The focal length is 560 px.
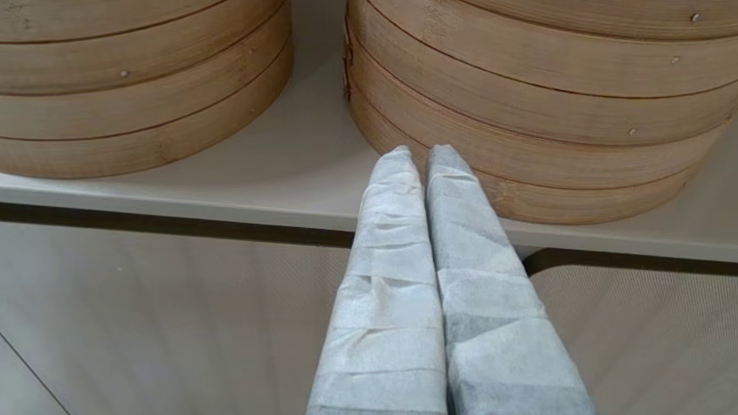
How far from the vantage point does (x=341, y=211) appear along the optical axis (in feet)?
1.09

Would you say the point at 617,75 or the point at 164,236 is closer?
the point at 617,75

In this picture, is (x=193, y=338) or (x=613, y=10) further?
(x=193, y=338)

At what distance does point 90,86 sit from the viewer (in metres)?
0.30

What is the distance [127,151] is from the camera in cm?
33.9

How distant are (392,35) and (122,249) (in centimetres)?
22.0

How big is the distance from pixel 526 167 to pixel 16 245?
325 millimetres

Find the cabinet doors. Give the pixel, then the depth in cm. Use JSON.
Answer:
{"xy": [157, 354], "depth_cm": 47.2}

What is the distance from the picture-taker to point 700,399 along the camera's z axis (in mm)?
469

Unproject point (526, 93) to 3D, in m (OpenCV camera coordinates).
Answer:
(0.072, -0.053, 0.258)

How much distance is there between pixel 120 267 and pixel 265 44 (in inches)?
6.99

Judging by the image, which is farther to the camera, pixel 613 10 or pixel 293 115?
pixel 293 115

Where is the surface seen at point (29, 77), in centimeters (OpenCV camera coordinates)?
(-17.7, -6.8, 29.0)

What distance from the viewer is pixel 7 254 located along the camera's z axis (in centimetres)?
37.8

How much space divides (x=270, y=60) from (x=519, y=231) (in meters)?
0.20

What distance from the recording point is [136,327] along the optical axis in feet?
1.44

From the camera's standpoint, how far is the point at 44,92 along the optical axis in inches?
11.71

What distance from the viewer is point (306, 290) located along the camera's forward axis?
1.247 feet
